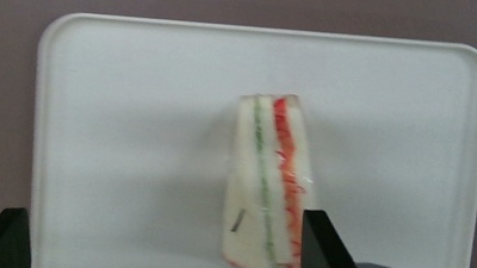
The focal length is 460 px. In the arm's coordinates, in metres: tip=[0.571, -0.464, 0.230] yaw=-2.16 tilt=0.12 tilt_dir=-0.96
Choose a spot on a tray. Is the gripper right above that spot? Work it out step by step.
Tray: pixel (116, 134)
Going straight down, the gripper lands at: (176, 115)
Offset right in the image ≈ -0.050 m
Offset up in the image ≈ -0.014 m
Image right, in the arm's axes = (cos(yaw), sin(yaw)) = (cos(-2.16), sin(-2.16)) = (-0.556, -0.831)
Image up, in the arm's axes = (-sin(yaw), cos(yaw)) = (0.831, -0.556)
Move = offset right * image right + offset up * image up = -0.050 * (-0.556, -0.831) + (-0.014) * (0.831, -0.556) = (0.016, 0.049) m
Target = tip + move = (0.571, -0.464) + (0.016, 0.049) = (0.587, -0.415) m
Length of the move = sqrt(0.016^2 + 0.049^2) = 0.052 m
Lined up (within 0.02 m)? 0.052 >= 0.02, so no
